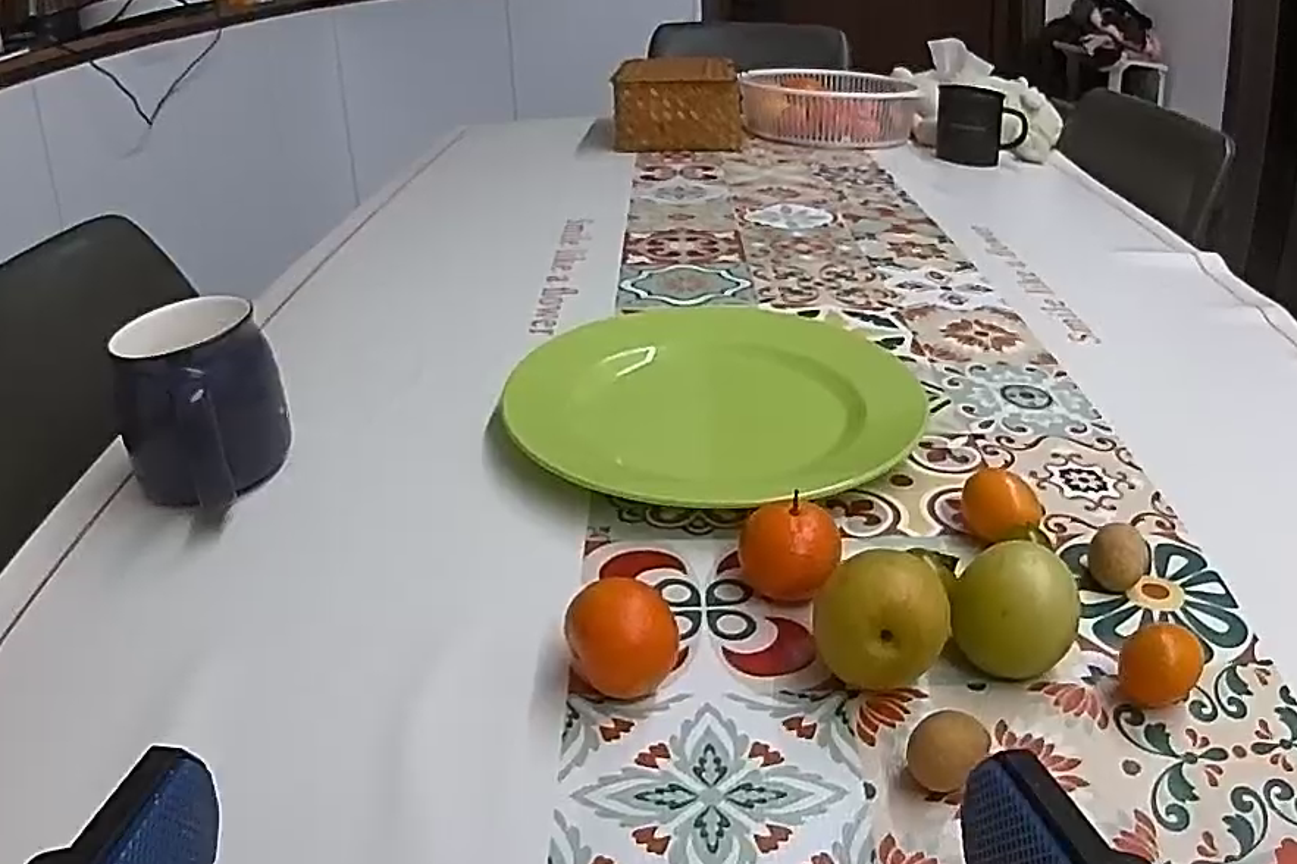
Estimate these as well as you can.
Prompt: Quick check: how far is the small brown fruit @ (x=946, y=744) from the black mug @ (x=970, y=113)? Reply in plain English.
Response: Close to 39.1 inches.

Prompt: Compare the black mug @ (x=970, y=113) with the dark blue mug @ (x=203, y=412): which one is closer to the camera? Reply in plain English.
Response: Looks like the dark blue mug.

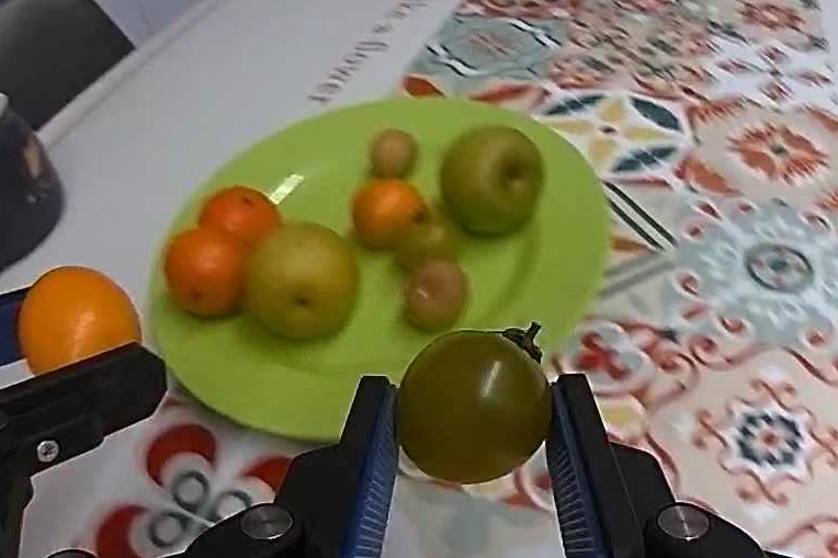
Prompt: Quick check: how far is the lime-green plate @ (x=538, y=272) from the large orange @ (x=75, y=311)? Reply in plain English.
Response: Close to 7.8 inches.

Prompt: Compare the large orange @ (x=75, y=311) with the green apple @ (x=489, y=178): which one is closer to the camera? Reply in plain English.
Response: Looks like the large orange.

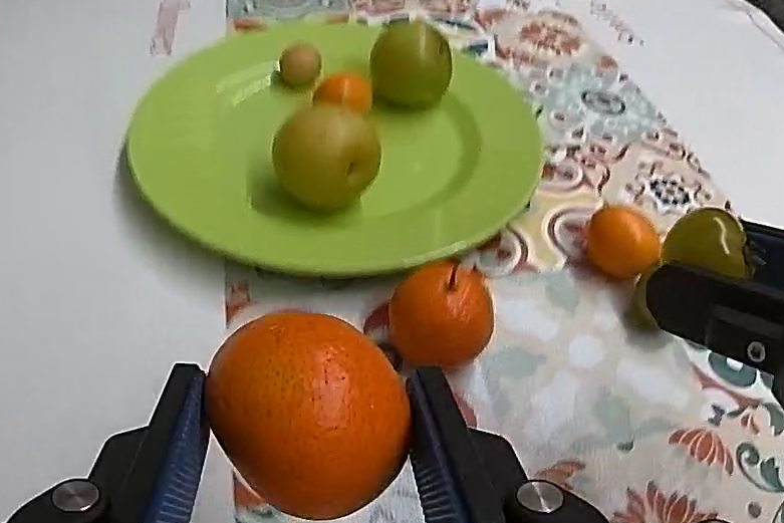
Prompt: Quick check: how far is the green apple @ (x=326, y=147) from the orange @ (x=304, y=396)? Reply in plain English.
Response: Close to 7.2 inches.

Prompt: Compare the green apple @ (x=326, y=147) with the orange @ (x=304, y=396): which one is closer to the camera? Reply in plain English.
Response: Looks like the orange.

